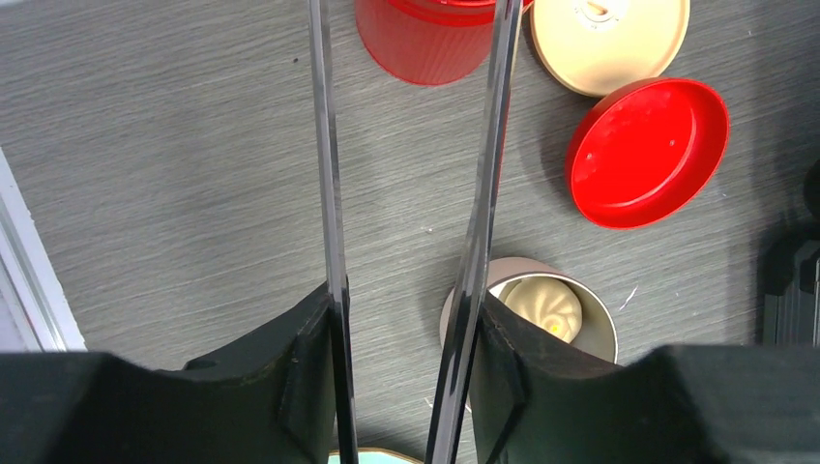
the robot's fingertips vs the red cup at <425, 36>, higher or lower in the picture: lower
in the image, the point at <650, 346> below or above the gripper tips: below
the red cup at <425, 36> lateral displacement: 1cm right
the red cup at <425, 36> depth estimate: 20cm
